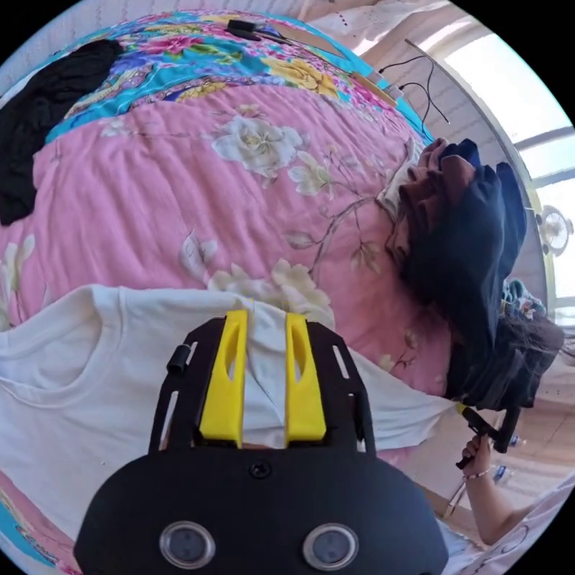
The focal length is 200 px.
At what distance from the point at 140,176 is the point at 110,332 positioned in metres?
0.185

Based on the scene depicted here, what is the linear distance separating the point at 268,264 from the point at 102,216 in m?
0.210

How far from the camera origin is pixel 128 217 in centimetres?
17.6

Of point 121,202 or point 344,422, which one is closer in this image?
point 344,422

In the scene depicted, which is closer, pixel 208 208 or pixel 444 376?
pixel 208 208

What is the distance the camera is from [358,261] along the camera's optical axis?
1.001 feet

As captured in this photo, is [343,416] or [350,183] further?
[350,183]

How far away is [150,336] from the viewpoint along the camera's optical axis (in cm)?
18.1

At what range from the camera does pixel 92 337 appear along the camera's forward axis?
0.488 ft

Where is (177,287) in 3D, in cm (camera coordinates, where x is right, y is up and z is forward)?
(-11.8, 0.2, 19.8)

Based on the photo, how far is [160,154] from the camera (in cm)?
19.8

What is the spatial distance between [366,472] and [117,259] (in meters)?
0.257

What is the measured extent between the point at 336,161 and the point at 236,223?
0.220m

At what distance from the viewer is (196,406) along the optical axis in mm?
60

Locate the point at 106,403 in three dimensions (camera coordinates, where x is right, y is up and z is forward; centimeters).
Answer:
(-20.3, -12.5, 14.3)

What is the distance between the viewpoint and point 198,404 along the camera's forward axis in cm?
6.0

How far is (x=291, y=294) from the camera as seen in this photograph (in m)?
0.256

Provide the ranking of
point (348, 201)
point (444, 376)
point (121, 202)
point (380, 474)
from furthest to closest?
point (444, 376) → point (348, 201) → point (121, 202) → point (380, 474)

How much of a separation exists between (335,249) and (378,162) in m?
0.267

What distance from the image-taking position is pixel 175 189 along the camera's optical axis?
0.667 ft

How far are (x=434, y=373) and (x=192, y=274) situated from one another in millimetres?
515

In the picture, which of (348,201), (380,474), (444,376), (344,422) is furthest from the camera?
(444,376)

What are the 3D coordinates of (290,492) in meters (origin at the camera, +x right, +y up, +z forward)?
(0.002, -0.052, 0.035)
